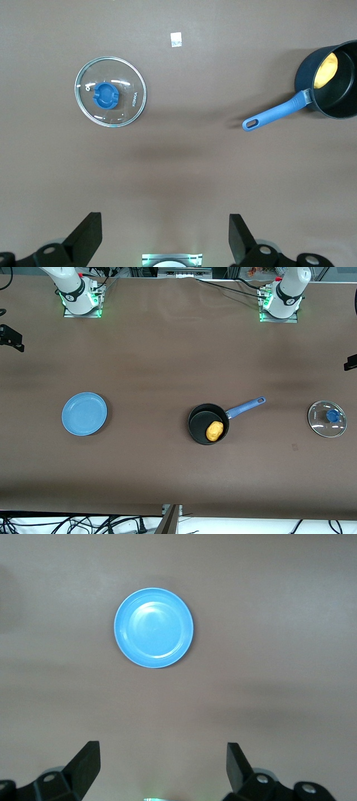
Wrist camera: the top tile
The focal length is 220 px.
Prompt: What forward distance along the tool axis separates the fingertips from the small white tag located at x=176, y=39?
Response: 36.3 cm.

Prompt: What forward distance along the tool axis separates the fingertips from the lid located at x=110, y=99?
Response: 34.0 cm.

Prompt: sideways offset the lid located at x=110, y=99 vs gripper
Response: Left: 14.9 cm.

